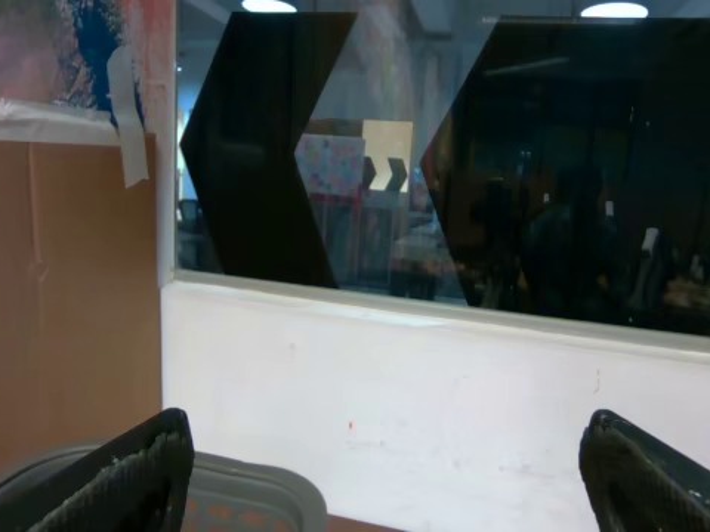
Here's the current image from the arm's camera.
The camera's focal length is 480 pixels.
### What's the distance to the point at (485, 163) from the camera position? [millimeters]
698

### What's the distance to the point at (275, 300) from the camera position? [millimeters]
798

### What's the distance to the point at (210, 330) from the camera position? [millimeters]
833

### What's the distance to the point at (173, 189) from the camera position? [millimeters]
829

